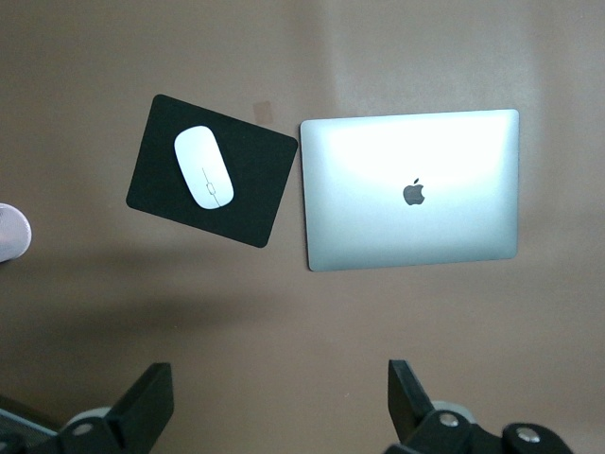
Question: Horizontally in the photo, is the path from the silver-grey laptop to the cup to the right or to the left?
Answer: left

Question: Is the silver-grey laptop too wide for the robot's fingers, which open to 9 centimeters? (yes/no)
Answer: yes

